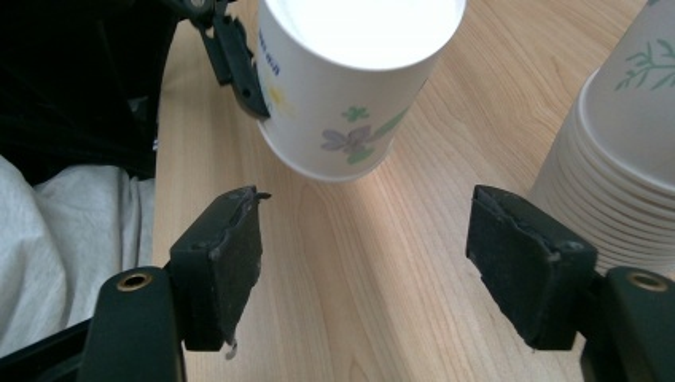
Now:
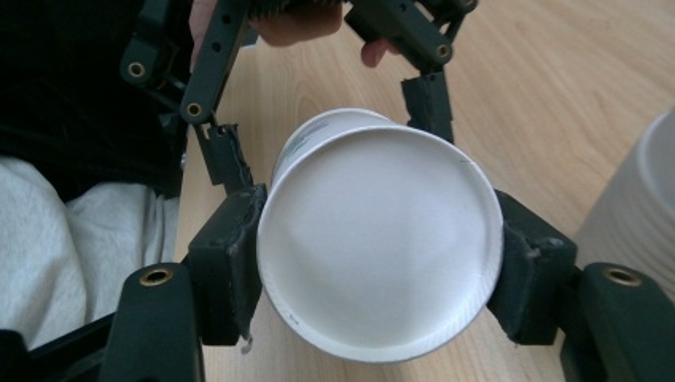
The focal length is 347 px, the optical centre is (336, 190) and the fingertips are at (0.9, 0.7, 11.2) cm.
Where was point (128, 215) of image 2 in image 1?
[101, 196]
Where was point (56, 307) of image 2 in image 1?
[36, 286]
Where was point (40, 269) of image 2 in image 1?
[10, 250]
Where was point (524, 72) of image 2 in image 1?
[487, 40]
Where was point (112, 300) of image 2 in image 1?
[93, 278]
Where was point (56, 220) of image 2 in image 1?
[23, 202]
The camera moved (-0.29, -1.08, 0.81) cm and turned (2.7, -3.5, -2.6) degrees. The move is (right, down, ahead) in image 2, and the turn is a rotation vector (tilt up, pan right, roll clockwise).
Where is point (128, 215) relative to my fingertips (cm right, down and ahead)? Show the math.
Same point in image 1: (101, 196)
Lens distortion: small
Corrected for the turn = (101, 196) rotated by (-2.7, 3.5, 2.6) degrees = (130, 202)
Shift in y = 202 - 215 = -13 px
Pixels from centre = 202 - 190 = 12 px
Depth = (focal length * move down - pixels from centre * move ahead) / shift = (347 * (-1.08) - 12 * 0.81) / (-13) = (-374.76 - 9.72) / (-13) = -384.48 / (-13) = 29.6 cm
Right of the camera: about -17.9 cm
Down from the camera: about 2.2 cm
From the fingertips = (right, down, depth) - fingertips = (-17.9, 2.2, 29.6) - (0.9, 0.7, 11.2) = (-18.8, 1.5, 18.4) cm
Between the fingers? no
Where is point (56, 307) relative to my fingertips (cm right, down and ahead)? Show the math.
Same point in image 1: (36, 286)
Lens distortion: small
Corrected for the turn = (36, 286) rotated by (-2.7, 3.5, 2.6) degrees = (64, 286)
Shift in y = 286 - 307 = -21 px
Pixels from centre = 286 - 190 = 96 px
Depth = (focal length * move down - pixels from centre * move ahead) / shift = (347 * (-1.08) - 96 * 0.81) / (-21) = (-374.76 - 77.76) / (-21) = -452.52 / (-21) = 21.5 cm
Right of the camera: about -17.5 cm
Down from the camera: about 7.4 cm
From the fingertips = (right, down, depth) - fingertips = (-17.5, 7.4, 21.5) - (0.9, 0.7, 11.2) = (-18.4, 6.7, 10.3) cm
Between the fingers? no
